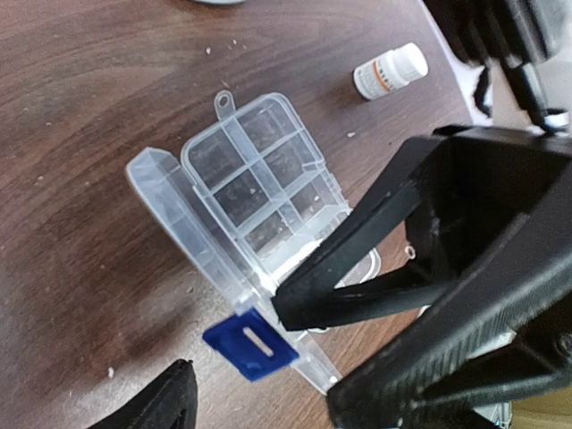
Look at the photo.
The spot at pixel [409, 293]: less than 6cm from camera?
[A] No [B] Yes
[A]
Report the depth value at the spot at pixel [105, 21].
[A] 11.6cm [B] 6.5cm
[A]
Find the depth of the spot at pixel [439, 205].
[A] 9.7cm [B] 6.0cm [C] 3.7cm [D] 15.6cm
[A]
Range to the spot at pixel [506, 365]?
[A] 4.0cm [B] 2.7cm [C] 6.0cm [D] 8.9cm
[C]
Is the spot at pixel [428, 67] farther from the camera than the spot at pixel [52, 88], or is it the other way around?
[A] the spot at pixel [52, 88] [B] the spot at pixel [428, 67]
[B]
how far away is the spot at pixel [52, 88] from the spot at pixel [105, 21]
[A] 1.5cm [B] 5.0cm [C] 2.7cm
[B]
